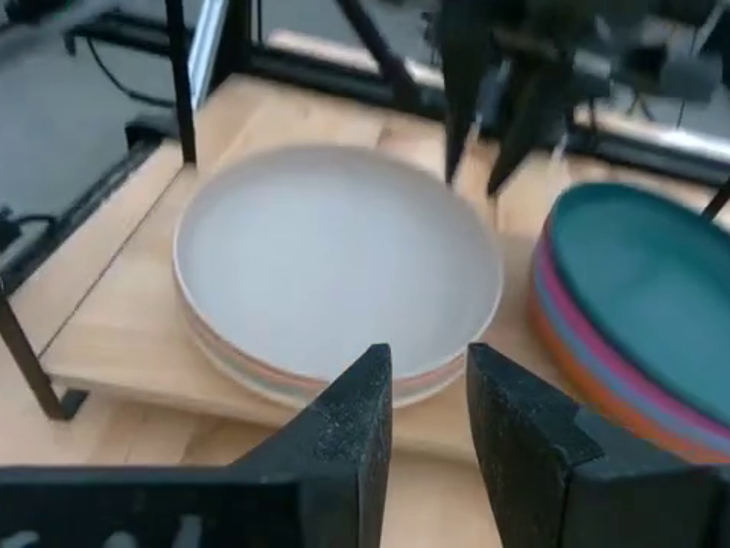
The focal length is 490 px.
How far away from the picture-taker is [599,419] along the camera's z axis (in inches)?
2.67

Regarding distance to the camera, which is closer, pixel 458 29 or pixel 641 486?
pixel 641 486

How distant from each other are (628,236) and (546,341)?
0.364ft

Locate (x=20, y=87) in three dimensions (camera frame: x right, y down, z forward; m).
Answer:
(-1.471, -0.797, 2.169)

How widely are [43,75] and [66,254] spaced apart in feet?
8.002

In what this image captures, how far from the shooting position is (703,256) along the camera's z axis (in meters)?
0.337

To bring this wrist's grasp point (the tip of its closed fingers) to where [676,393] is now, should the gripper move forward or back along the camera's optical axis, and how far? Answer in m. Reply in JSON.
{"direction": "forward", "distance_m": 0.121}

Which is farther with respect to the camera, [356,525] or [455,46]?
[455,46]

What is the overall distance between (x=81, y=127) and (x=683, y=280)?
2.244 m

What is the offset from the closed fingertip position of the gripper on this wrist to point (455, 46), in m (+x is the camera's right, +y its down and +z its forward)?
(0.029, -0.131, 0.132)

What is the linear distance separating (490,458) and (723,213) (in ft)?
2.147

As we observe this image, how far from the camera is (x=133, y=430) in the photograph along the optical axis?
28.0cm

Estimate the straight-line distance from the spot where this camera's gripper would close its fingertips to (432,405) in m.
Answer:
0.169

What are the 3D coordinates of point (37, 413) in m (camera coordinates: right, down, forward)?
(-0.181, 0.077, 0.278)

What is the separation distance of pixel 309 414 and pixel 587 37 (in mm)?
203

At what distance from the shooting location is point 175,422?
0.286 meters

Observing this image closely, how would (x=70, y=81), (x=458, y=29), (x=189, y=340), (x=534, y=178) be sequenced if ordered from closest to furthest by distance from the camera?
(x=458, y=29) < (x=189, y=340) < (x=534, y=178) < (x=70, y=81)

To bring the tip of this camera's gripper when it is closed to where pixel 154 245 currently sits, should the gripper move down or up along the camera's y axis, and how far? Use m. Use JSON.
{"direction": "up", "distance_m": 0.038}

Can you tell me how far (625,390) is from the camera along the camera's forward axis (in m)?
0.244

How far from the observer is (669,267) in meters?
0.332

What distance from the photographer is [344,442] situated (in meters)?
0.065

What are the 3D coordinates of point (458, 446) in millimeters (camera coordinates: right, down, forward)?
(49, 90, 255)

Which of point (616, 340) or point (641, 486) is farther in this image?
point (616, 340)

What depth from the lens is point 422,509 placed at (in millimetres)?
270

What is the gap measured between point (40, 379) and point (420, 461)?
20.8cm

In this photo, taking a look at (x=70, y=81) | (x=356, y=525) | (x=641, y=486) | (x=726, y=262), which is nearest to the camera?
(x=641, y=486)

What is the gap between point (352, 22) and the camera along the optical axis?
572mm
